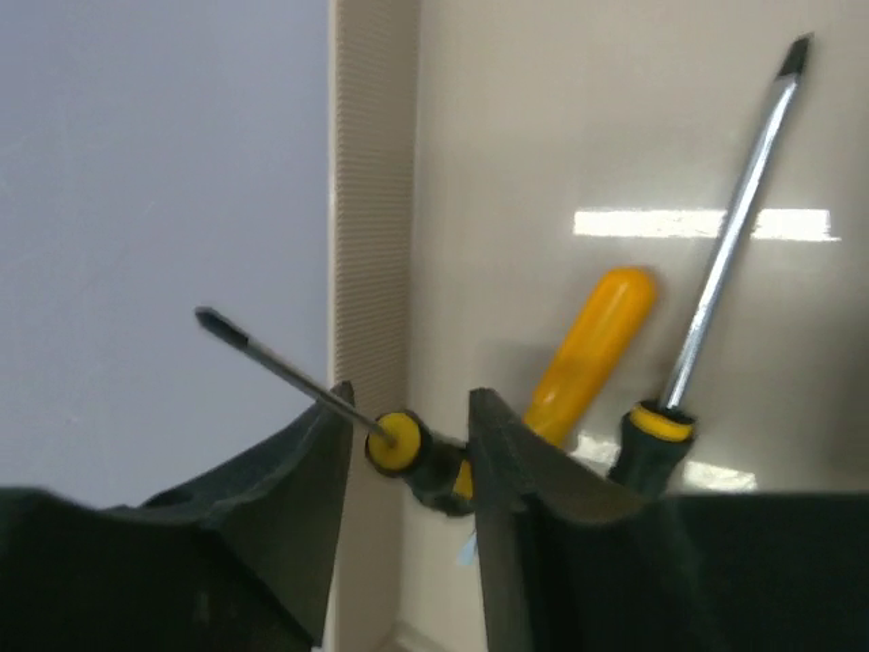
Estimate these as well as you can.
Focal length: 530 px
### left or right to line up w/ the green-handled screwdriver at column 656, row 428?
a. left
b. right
b

